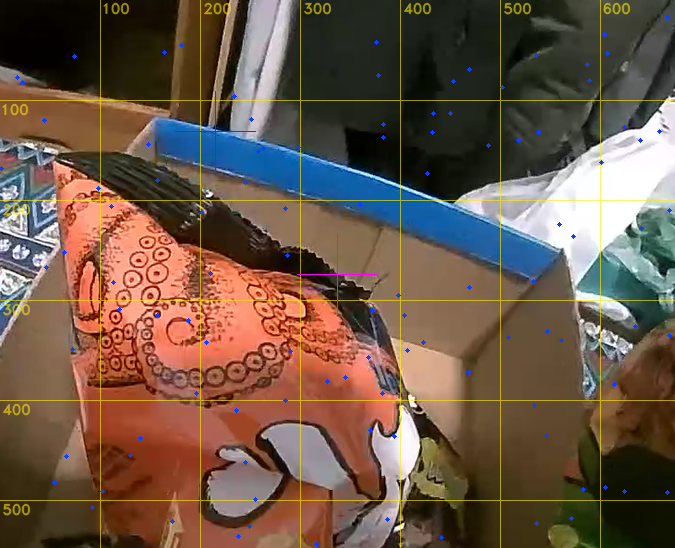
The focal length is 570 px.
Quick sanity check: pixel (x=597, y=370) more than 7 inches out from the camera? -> Yes
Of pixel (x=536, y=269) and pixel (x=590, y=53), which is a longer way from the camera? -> Pixel (x=590, y=53)
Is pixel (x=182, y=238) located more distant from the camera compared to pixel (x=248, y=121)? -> No
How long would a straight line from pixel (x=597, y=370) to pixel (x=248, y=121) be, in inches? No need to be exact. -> 18 inches
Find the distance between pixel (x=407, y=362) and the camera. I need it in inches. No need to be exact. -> 14 inches
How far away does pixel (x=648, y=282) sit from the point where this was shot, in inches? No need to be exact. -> 19 inches
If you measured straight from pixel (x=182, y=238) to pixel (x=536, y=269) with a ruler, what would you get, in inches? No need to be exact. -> 9 inches
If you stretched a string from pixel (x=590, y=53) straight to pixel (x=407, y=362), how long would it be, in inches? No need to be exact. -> 13 inches
